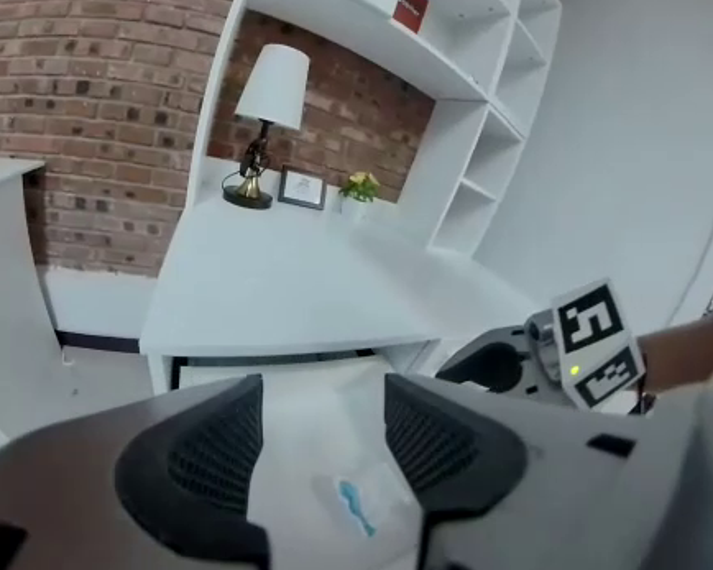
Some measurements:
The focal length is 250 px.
i need the depth for the lamp near (266, 105)
Tell me briefly. Depth: 0.418 m.
Seen from the camera, which is farther off, the spot at pixel (454, 263) or the spot at pixel (373, 367)? Answer in a sentence. My answer is the spot at pixel (454, 263).
Ranking the spot at pixel (358, 358) and the spot at pixel (235, 350) by distance from the camera, which comes out farther? Tell me briefly. The spot at pixel (358, 358).
What's the z-distance of the spot at pixel (222, 69) from the camera? Answer in a sentence. The spot at pixel (222, 69) sits about 0.346 m away.
Depth estimate for the spot at pixel (299, 436), please. Tell me briefly. Close to 0.351 m.
